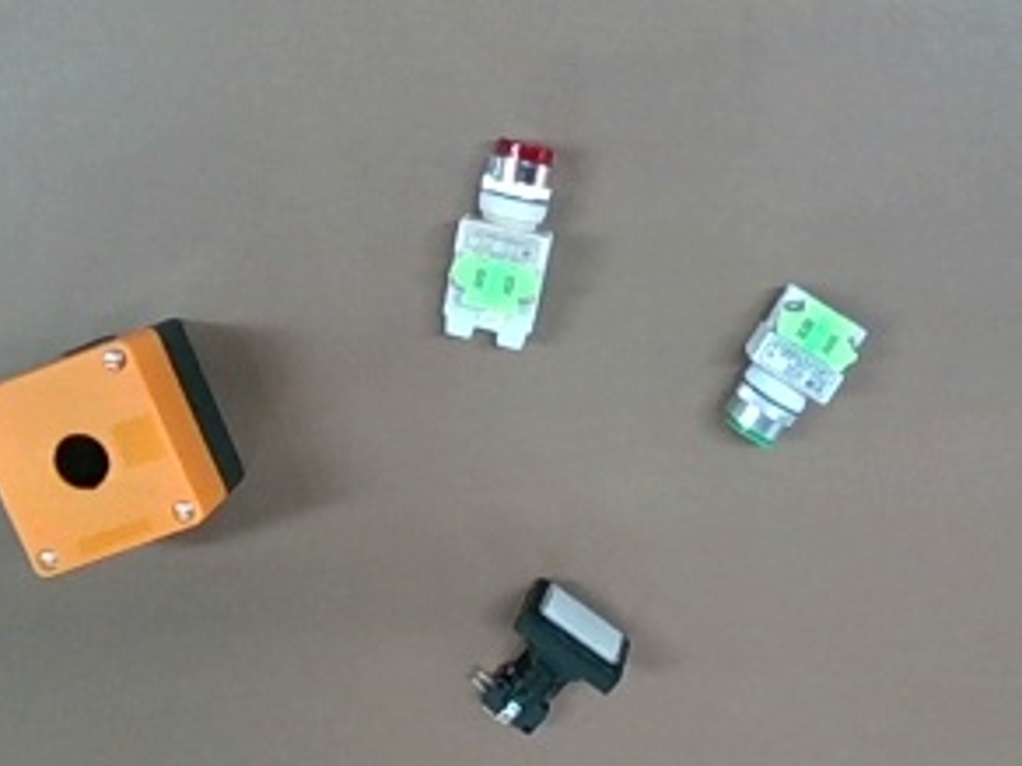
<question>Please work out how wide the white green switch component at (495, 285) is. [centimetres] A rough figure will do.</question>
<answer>About 4cm across.</answer>
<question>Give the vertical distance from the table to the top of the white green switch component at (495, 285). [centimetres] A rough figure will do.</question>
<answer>Its top is 3cm up.</answer>
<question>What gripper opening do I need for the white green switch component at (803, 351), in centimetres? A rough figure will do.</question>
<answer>roughly 4cm</answer>
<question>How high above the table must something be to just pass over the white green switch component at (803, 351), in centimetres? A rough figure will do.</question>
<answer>Its top is 3cm up.</answer>
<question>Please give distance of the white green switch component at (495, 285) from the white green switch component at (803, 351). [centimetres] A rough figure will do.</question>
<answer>I get 13cm.</answer>
